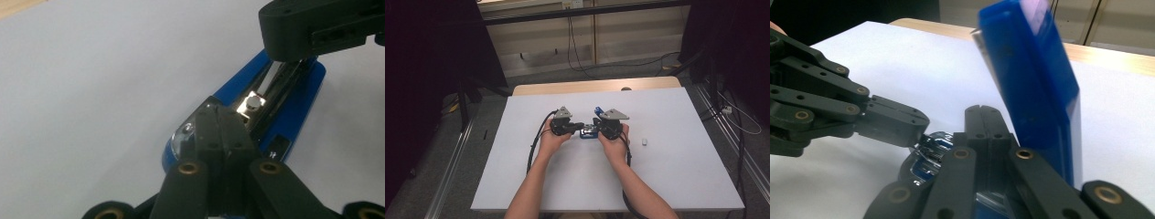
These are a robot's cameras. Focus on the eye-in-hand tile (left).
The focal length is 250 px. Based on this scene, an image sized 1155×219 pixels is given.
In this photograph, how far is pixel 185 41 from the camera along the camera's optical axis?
211mm

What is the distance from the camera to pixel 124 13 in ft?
0.76

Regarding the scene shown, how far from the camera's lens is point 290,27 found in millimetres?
98

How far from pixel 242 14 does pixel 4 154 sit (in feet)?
0.73

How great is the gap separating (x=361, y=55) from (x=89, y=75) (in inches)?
8.86

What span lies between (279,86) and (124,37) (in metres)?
0.14

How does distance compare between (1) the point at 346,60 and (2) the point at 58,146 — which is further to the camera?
(1) the point at 346,60

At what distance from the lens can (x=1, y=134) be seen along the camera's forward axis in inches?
5.61

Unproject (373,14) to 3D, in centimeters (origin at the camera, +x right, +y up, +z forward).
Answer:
(6.7, 3.5, 9.3)

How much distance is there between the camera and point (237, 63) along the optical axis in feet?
0.65

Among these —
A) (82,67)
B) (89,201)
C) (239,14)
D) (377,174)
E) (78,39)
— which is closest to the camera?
(89,201)

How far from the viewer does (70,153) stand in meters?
0.14

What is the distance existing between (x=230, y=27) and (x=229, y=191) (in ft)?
0.61

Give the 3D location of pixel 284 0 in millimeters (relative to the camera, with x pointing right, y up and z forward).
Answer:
(40, 47, 109)

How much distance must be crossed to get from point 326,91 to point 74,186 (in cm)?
17.7

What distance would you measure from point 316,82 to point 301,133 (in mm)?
39

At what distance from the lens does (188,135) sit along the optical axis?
11.4cm

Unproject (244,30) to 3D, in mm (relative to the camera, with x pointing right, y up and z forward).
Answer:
(47, 71, 228)

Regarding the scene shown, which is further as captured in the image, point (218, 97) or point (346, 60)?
point (346, 60)

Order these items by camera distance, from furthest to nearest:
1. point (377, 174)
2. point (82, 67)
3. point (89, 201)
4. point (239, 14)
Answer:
point (239, 14)
point (82, 67)
point (377, 174)
point (89, 201)

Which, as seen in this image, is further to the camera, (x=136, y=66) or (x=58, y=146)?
(x=136, y=66)

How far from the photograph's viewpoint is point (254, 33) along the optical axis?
0.23 meters

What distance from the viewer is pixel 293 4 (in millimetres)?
103
